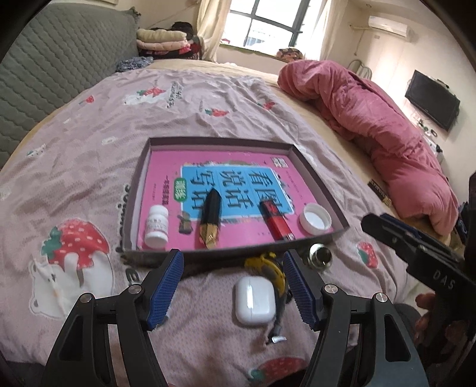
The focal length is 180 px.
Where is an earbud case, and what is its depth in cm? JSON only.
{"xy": [254, 299], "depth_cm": 17.5}
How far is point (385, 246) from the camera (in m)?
0.28
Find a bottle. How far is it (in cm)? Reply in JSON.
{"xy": [156, 227], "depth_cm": 18.5}
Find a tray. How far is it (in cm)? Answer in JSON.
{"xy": [297, 181], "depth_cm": 33.4}
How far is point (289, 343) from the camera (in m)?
0.16
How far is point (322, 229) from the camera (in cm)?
24.2
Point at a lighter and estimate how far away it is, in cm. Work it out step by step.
Pixel: (277, 222)
Edge pixels: (267, 225), (284, 216)
Size in pixels = √((284 - 267)² + (225 - 216)²) = 19 px
Physical size ≈ 2.7 cm
Depth = focal length × physical size / size in pixels = 180 × 2.7 / 19 = 25.6 cm
